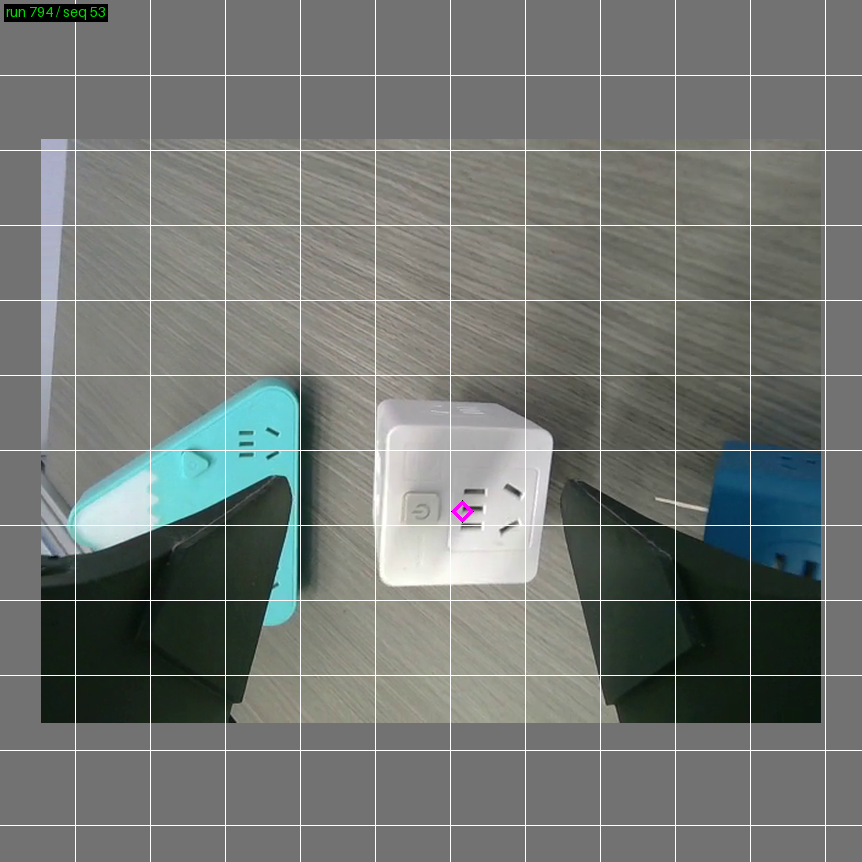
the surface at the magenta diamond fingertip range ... 2 cm
